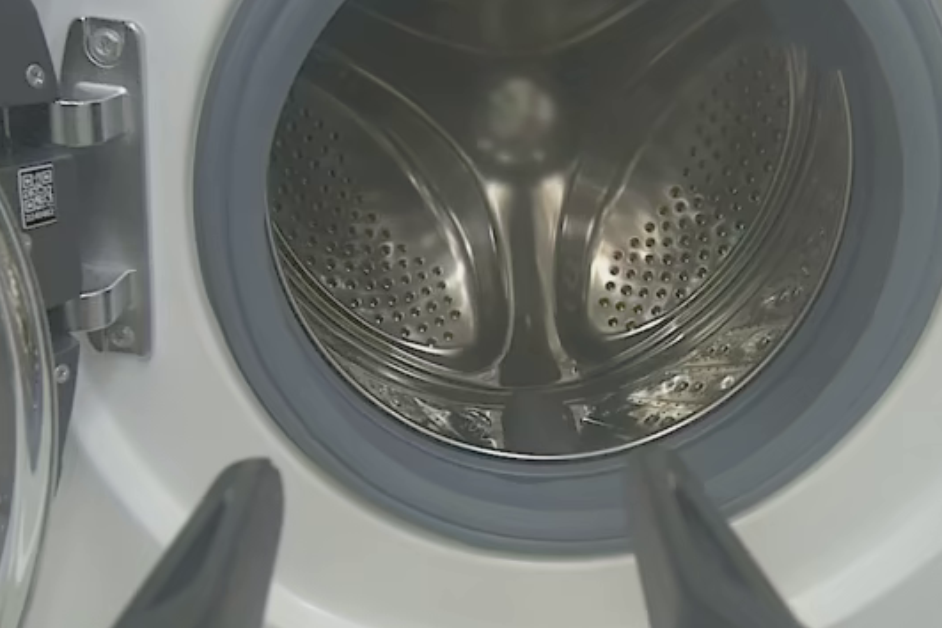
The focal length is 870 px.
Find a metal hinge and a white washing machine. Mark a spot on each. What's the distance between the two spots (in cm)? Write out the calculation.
Metal hinge: pixel (62, 142), depth ≈ 31.5 cm
White washing machine: pixel (694, 80), depth ≈ 69.2 cm
Gap in the image plane ≈ 36.2 cm
Depth gap = 69.2 - 31.5 = 37.7 cm
Distance = sqrt(gap in the image plane^2 + depth gap^2) = sqrt(36.2^2 + 37.7^2) = 52.3 cm
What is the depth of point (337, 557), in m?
0.45
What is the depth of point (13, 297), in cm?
20.2
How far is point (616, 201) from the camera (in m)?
0.74
